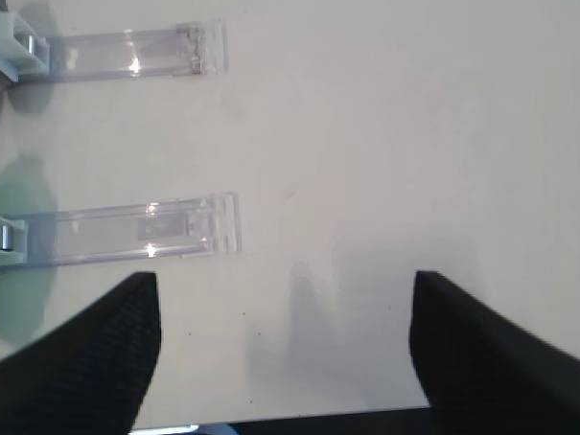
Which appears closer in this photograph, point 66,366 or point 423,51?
point 66,366

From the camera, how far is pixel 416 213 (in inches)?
11.74

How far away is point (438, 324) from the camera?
103 millimetres

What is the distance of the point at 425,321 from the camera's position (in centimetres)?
11.1

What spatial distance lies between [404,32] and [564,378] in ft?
0.992

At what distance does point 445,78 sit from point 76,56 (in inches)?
9.92

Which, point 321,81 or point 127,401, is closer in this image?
point 127,401

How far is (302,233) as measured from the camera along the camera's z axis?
11.53 inches

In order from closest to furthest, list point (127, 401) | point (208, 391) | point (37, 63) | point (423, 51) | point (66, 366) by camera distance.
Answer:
point (66, 366), point (127, 401), point (208, 391), point (37, 63), point (423, 51)

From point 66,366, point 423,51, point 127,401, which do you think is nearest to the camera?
point 66,366

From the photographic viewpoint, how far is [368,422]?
0.272 meters

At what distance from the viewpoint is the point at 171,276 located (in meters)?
0.284

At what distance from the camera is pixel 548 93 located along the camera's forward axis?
0.319 metres

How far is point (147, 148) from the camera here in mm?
303

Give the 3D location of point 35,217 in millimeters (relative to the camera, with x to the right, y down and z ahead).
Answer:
(-157, 0, 290)

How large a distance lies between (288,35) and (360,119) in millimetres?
80

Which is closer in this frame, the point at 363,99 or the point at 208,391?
the point at 208,391

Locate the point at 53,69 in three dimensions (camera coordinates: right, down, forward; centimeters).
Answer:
(-15.9, -10.0, 31.4)

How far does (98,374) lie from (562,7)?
38.4 centimetres

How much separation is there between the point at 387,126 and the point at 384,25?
0.078m

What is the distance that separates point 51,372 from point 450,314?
0.074 meters

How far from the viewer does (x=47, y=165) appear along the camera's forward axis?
0.978ft

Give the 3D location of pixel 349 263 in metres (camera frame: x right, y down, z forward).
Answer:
(0.037, 0.028, 0.290)
